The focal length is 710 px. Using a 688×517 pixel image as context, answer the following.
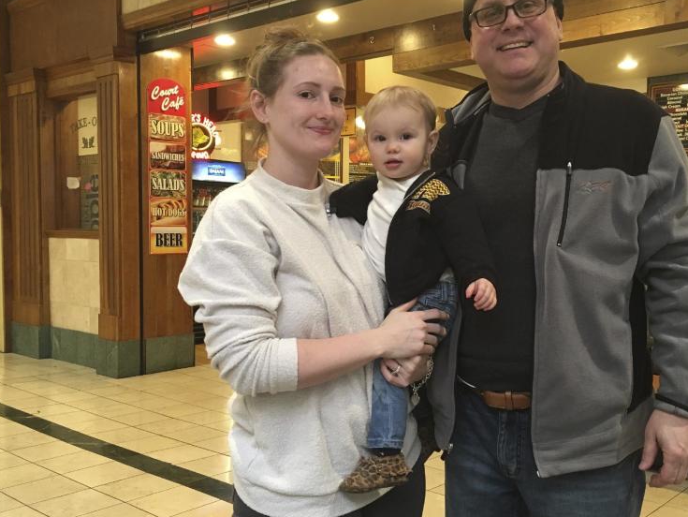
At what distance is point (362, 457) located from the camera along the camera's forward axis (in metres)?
1.41

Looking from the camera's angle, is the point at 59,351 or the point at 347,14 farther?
the point at 59,351

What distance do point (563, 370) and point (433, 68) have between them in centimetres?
530

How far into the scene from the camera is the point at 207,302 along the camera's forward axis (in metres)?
1.33

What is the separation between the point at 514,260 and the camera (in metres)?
1.50

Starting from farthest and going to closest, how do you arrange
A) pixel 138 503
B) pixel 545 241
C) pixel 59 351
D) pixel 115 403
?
1. pixel 59 351
2. pixel 115 403
3. pixel 138 503
4. pixel 545 241

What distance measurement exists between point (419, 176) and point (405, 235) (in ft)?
0.66

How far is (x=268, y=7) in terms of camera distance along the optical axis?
5.37 m

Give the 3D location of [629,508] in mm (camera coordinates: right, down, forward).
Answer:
(611, 534, 1485)

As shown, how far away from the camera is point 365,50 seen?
6775mm

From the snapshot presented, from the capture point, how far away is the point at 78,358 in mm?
7421

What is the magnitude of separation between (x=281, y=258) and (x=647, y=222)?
2.43ft

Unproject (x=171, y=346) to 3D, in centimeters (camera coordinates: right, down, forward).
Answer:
(-168, 86, 703)

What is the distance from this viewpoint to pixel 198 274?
135 centimetres

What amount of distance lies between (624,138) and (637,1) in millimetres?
4084

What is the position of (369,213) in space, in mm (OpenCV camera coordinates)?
(59, -105, 1645)

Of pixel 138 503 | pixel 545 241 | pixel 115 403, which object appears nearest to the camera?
pixel 545 241

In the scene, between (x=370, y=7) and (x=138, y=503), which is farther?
(x=370, y=7)

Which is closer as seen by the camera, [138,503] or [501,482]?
[501,482]

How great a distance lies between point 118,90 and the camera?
21.9ft

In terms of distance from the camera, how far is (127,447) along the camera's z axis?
4651 millimetres

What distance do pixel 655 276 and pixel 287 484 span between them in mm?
857

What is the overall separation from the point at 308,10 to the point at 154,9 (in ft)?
6.06
